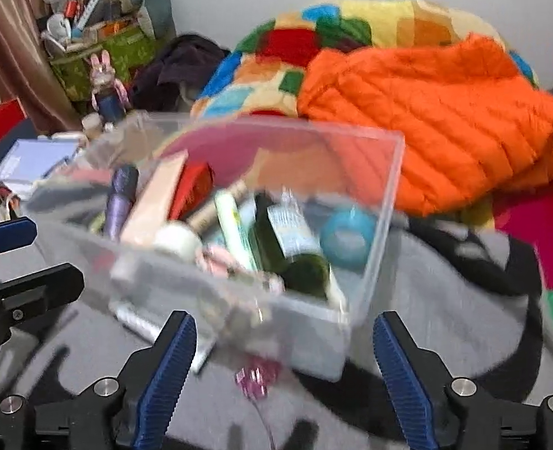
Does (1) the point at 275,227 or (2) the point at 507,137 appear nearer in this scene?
(1) the point at 275,227

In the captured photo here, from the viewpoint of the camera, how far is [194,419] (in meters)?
0.17

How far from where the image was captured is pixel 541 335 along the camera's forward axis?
6.71 inches

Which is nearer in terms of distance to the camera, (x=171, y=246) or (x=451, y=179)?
(x=171, y=246)

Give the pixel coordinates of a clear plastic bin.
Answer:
(310, 335)

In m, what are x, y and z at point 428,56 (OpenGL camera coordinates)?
(0.259, 0.289, -0.502)

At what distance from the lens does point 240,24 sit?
1.61m

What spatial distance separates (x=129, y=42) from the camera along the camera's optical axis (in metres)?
1.48

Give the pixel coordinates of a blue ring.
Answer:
(347,235)

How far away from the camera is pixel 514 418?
6.0 cm

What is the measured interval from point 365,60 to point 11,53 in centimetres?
177.5

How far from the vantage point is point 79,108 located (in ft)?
5.69

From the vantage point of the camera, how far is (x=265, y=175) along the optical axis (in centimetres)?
30.3

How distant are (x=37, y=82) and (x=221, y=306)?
196.5 centimetres

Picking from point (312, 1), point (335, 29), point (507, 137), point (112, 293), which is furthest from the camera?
point (312, 1)

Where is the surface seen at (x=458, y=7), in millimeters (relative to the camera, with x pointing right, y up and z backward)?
(835, 1015, -1210)

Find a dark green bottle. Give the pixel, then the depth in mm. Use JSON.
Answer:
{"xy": [293, 248], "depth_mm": 201}

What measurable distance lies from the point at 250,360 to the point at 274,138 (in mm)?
171

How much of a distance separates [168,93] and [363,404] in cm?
101.1

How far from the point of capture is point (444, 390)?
0.07 m
